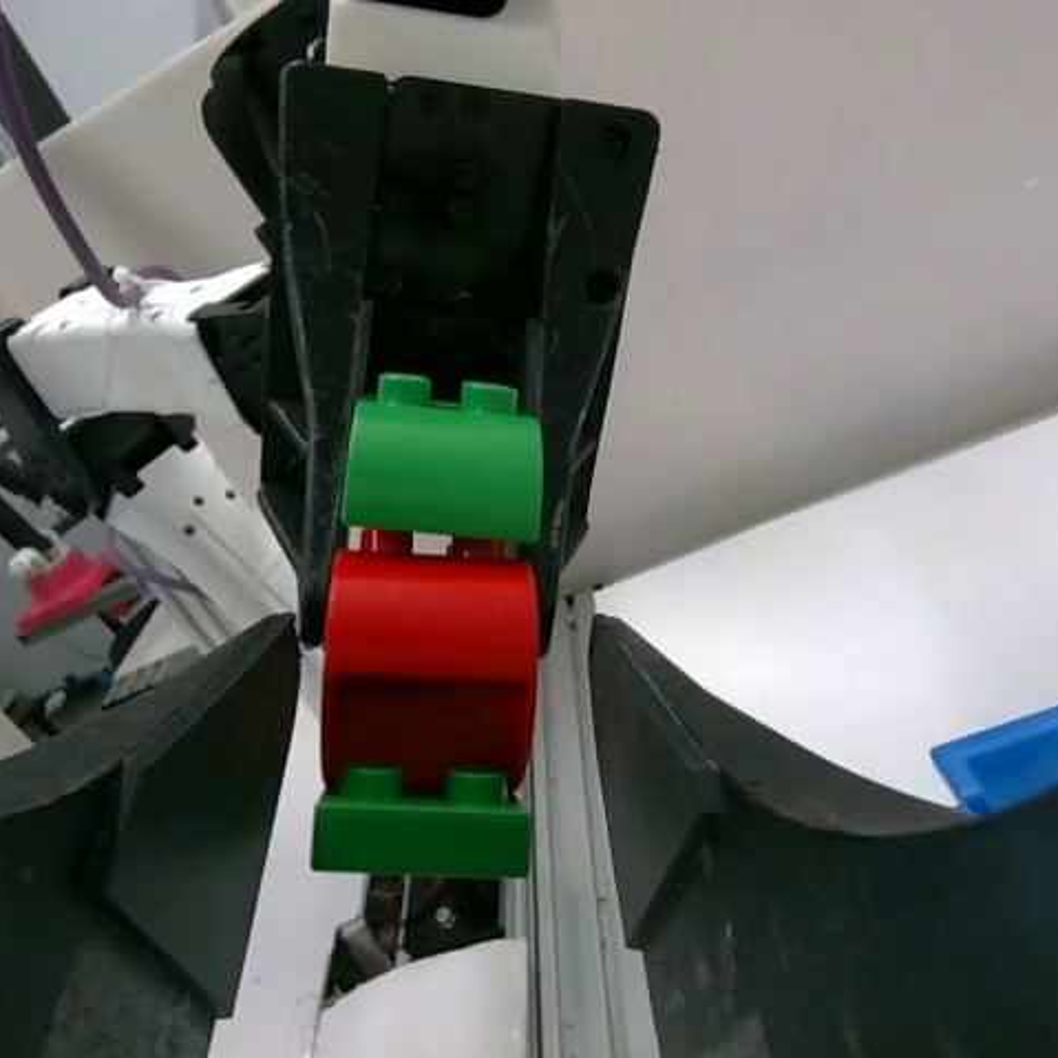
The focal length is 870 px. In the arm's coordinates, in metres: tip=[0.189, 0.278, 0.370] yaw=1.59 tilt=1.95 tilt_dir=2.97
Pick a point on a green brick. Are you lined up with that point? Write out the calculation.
Green brick: pixel (369, 829)
Where the gripper would land, going straight down: (440, 635)
Error right in the image ≈ -0.014 m
Error up in the image ≈ -0.032 m
Image right, in the arm's axes = (cos(yaw), sin(yaw)) = (cos(1.59), sin(1.59)) = (-0.019, 1.000)
Image up, in the arm's axes = (-sin(yaw), cos(yaw)) = (-1.000, -0.019)
Move = error right * image right + error up * image up = -0.014 * (-0.019, 1.000) + (-0.032) * (-1.000, -0.019) = (0.032, -0.013) m
Target = tip + move = (0.189, 0.278) + (0.032, -0.013) = (0.221, 0.265) m
Distance to move = sqrt(0.032^2 + (-0.013)^2) = 0.035 m
Lined up (within 0.02 m)? 0.035 >= 0.02, so no
